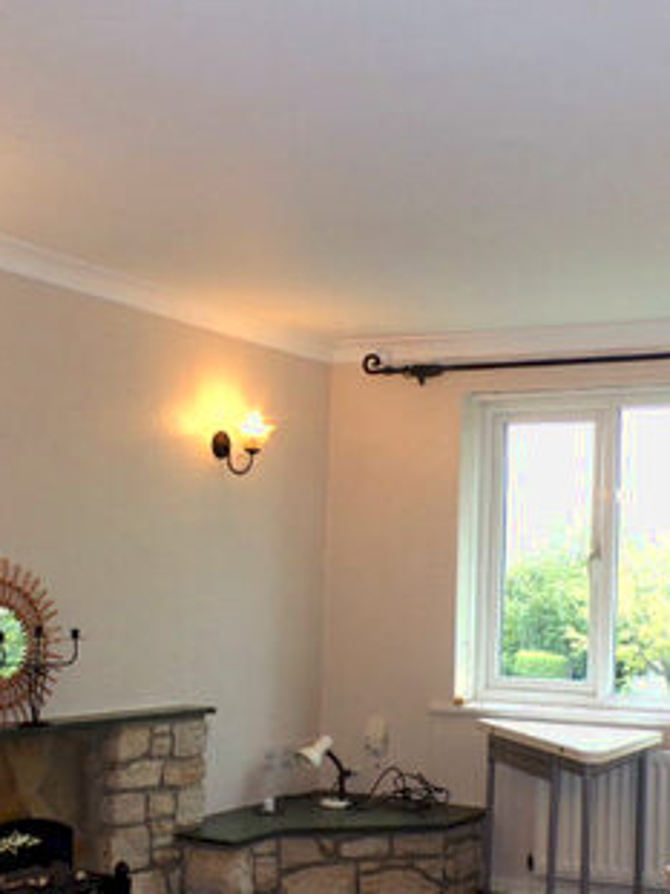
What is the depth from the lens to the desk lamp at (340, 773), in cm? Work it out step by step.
Edges: (312, 739), (346, 810)
Real size across the view ≈ 33.7 cm
Apparent size = sqrt((346 - 312)^2 + (810 - 739)^2) = 79 px
Focal length ≈ 1400 px
Distance = focal length * real size / apparent size = 1400 * 33.7 / 79 = 597.2 cm
